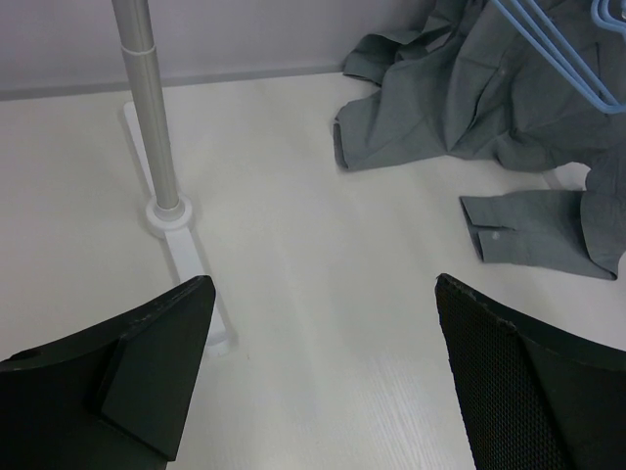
(1) So how far away from us is the point at (x=445, y=70) in this picture? Use a full sentence.
Solution: The picture puts the point at (x=445, y=70) at a depth of 610mm.
(2) So is the point at (x=232, y=386) further from the camera than 300mm, would you say? (yes/no)
Solution: yes
(3) Camera distance of the point at (x=340, y=454)? Use a full sentence.
Solution: The estimated depth of the point at (x=340, y=454) from the camera is 403mm.
